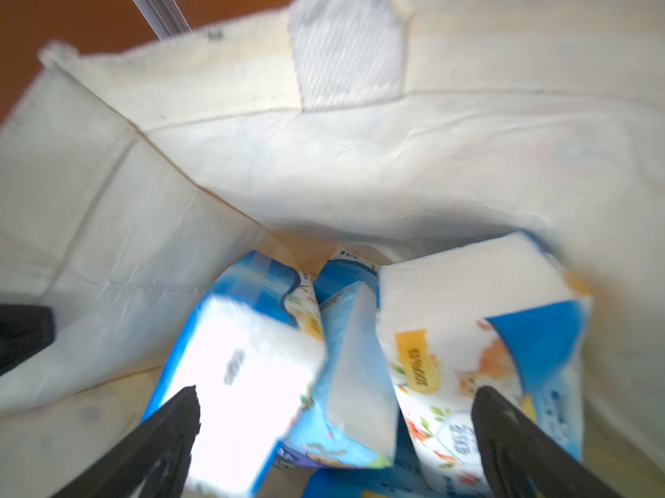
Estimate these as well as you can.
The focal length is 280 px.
- Where along the depth axis is the canvas bag located at (x=334, y=173), counting from the camera? Answer in mm. A rough figure will do. Use a full sentence.
- Seen from the camera, the canvas bag located at (x=334, y=173) lies at a depth of 143 millimeters.
- how far away is the spot at (x=82, y=222) from the camera in this shot
Answer in mm. A rough figure will do. Use a full sentence.
- The camera depth at the spot at (x=82, y=222) is 117 millimeters.
- the spot at (x=174, y=164) further than 66 millimeters from cam
- yes
- The spot at (x=106, y=456) and the spot at (x=568, y=111): which is further from the camera? Use a full sentence.
- Of the spot at (x=106, y=456) and the spot at (x=568, y=111), the more remote from the camera is the spot at (x=568, y=111).
- Looking at this photo, what's the depth of the spot at (x=361, y=48)? Answer in mm. A rough figure will do. Use a full sentence.
- In camera coordinates, the spot at (x=361, y=48) has a depth of 91 millimeters.
- farther from camera: the spot at (x=185, y=200) or the spot at (x=587, y=44)? Use a full sentence.
- From the camera's viewpoint, the farther of the spot at (x=185, y=200) and the spot at (x=587, y=44) is the spot at (x=185, y=200).
- Using depth, how far is the canvas bag located at (x=334, y=173) from the spot at (x=185, y=200)? Answer in mm. A rough figure will do. Use a full sentence.
- The canvas bag located at (x=334, y=173) and the spot at (x=185, y=200) sit about 83 millimeters from each other.
